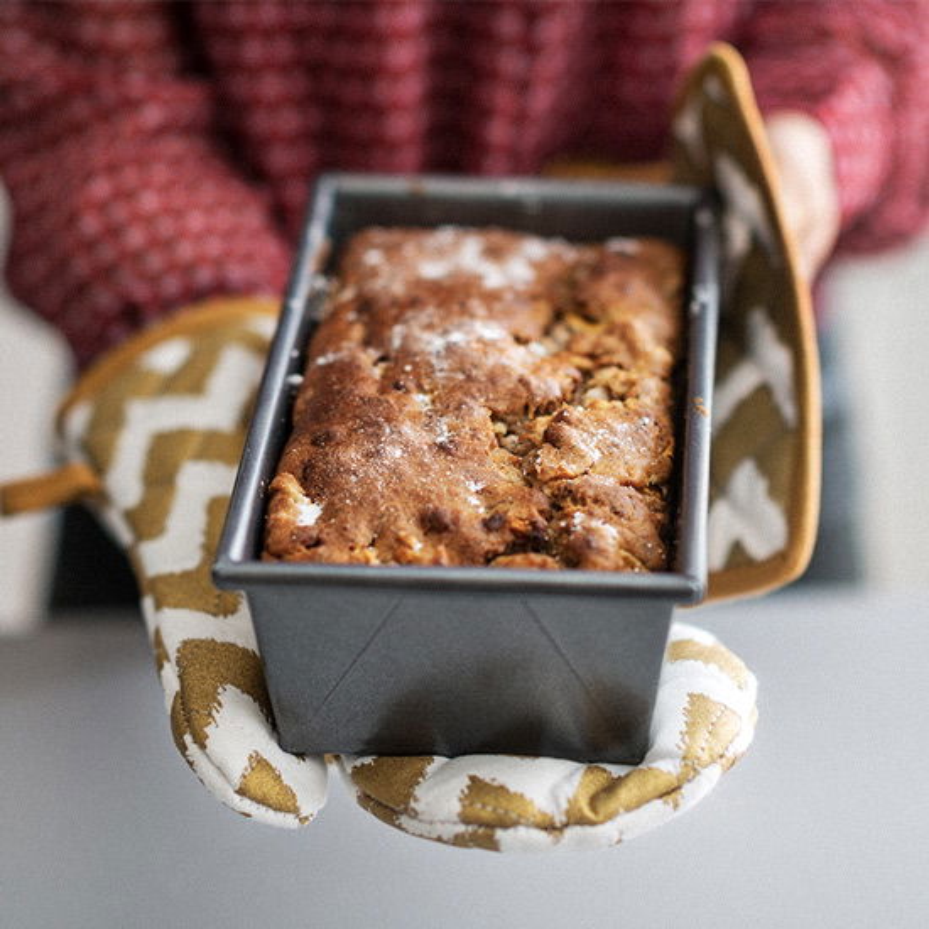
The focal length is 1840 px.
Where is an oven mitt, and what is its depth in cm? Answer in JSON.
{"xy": [750, 336], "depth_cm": 62.7}
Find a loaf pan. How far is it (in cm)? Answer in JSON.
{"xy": [472, 615], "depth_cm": 50.3}
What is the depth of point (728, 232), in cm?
64.2
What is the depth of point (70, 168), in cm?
75.5
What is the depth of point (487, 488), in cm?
54.2
